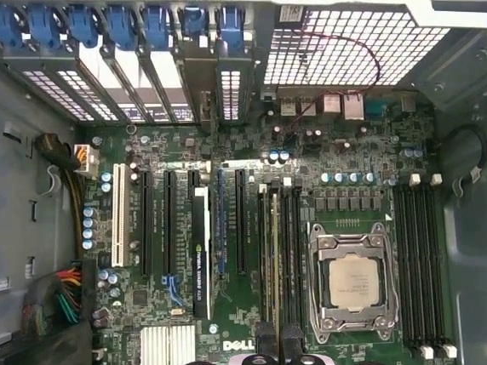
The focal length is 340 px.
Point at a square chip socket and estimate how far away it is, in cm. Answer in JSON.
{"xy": [352, 295], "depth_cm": 28.9}
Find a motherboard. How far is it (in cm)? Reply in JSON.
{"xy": [221, 231], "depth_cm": 29.3}
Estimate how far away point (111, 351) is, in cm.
27.9
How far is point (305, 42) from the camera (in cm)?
21.2
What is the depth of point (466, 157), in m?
0.280
